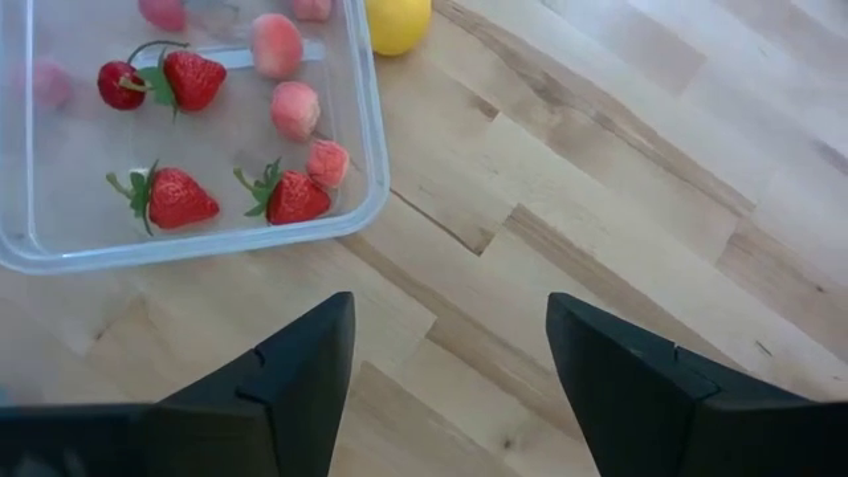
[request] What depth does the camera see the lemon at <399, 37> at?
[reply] ~257 mm
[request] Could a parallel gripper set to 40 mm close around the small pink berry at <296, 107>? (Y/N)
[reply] Y
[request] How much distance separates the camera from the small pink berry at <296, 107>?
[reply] ~242 mm
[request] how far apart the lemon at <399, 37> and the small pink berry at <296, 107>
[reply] ~75 mm
